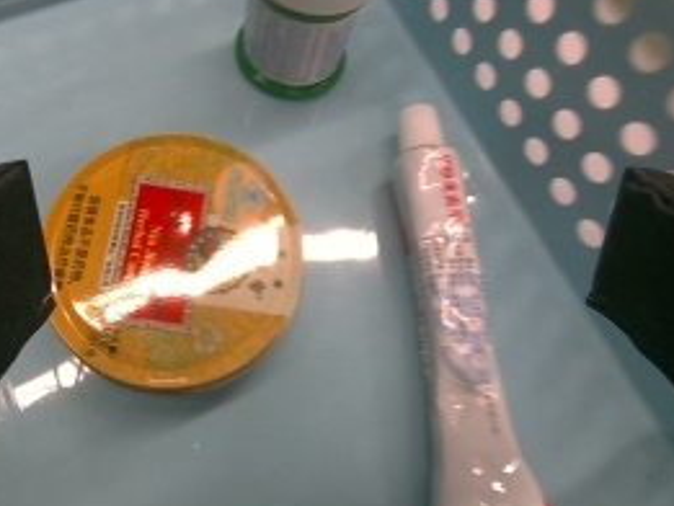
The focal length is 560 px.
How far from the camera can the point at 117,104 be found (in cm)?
18.0

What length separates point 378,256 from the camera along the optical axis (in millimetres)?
181

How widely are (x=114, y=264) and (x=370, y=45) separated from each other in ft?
0.411

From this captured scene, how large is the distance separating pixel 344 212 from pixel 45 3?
0.131 metres

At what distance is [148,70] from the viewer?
7.32 inches

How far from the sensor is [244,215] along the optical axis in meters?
0.150

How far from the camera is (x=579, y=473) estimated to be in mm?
171

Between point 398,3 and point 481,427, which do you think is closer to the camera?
point 481,427

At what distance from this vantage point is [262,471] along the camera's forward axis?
0.506 feet

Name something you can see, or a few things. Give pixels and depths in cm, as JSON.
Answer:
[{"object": "small white-capped bottle", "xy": [313, 3], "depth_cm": 14.9}, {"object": "white tube", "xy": [458, 352], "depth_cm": 15.3}, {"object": "round yellow tin", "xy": [174, 264], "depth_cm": 14.3}]

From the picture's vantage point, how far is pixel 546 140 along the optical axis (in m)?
0.174

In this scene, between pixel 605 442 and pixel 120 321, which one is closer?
pixel 120 321

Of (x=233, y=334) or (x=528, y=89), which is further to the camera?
(x=528, y=89)

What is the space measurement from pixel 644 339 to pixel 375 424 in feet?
0.313

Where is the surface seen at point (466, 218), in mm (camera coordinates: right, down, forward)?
(37, -10, 166)

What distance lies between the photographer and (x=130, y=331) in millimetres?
136

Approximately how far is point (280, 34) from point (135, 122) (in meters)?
0.056

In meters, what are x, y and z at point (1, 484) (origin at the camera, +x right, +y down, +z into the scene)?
(-0.087, 0.060, 0.139)
